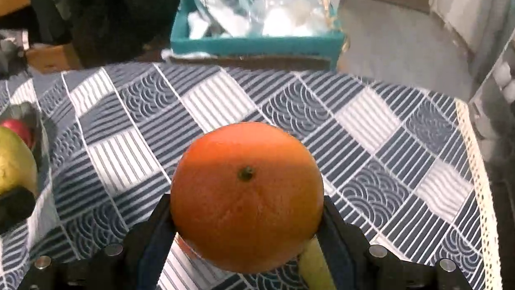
How wide must the gripper open to fit around the large orange at [246, 188], in millimetres? Just the number.

60

